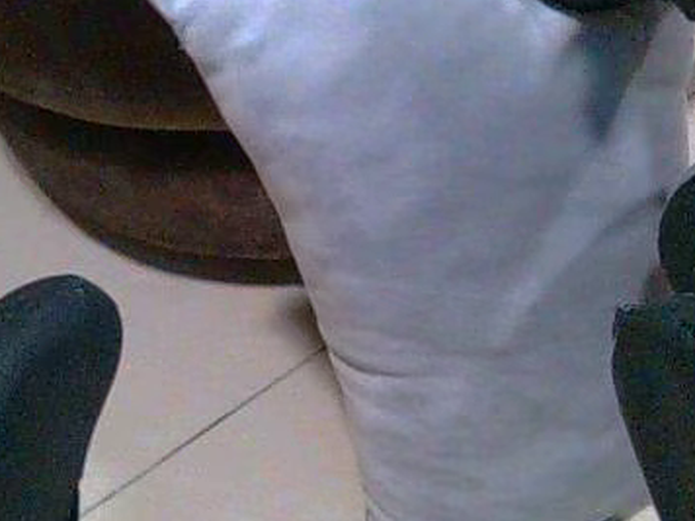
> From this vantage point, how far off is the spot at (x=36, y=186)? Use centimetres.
About 80.6 cm.
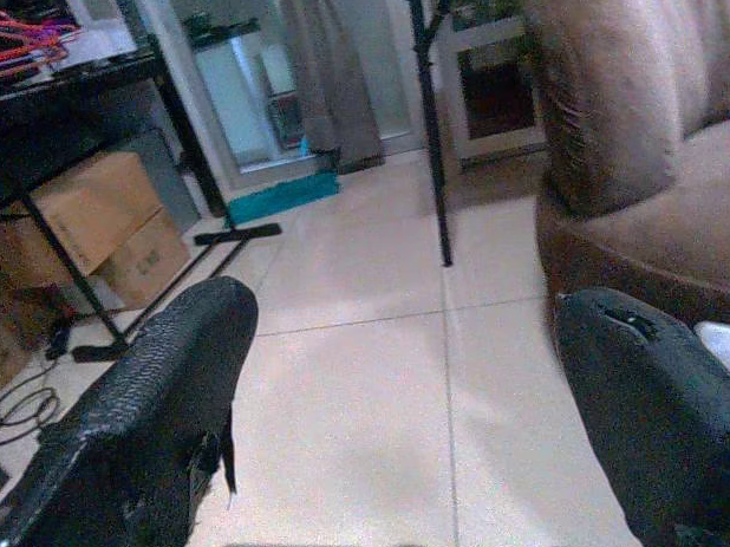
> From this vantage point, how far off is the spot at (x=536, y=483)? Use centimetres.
About 70.6 cm.
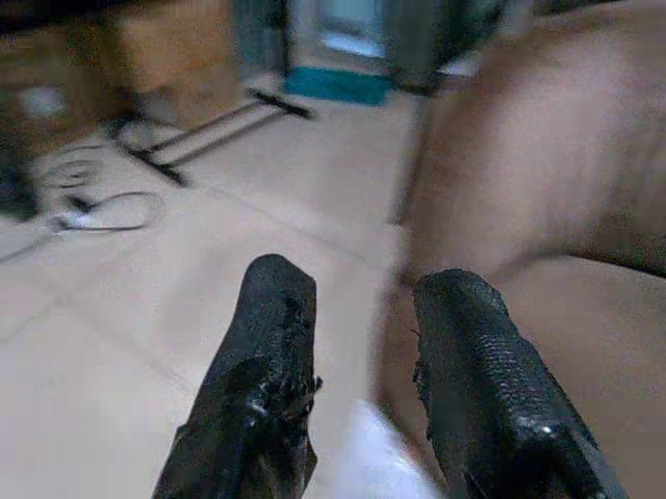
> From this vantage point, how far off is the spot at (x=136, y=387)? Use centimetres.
About 88.5 cm.
